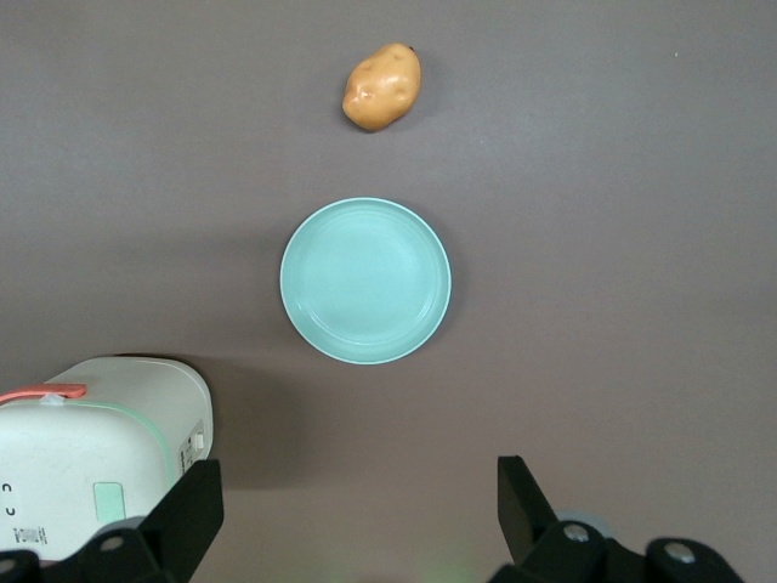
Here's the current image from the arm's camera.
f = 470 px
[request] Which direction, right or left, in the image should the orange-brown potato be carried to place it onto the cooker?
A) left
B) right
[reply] A) left
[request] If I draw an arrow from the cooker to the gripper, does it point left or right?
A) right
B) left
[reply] A) right
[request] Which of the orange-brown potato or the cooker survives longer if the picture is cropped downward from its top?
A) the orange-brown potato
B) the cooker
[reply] B) the cooker
